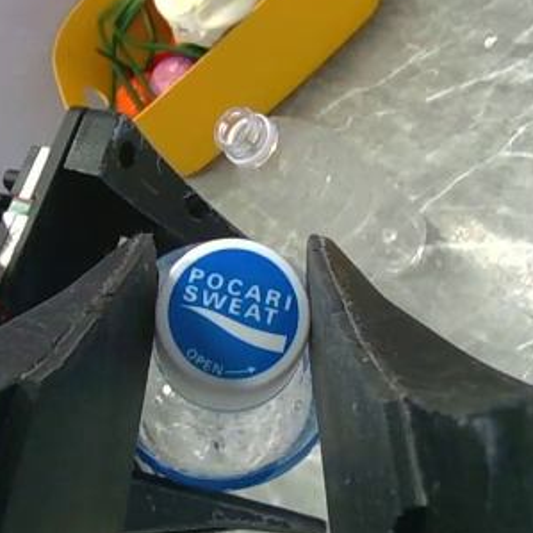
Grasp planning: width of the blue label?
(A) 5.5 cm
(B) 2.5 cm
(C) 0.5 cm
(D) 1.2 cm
B
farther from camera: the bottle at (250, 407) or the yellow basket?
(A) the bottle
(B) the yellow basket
B
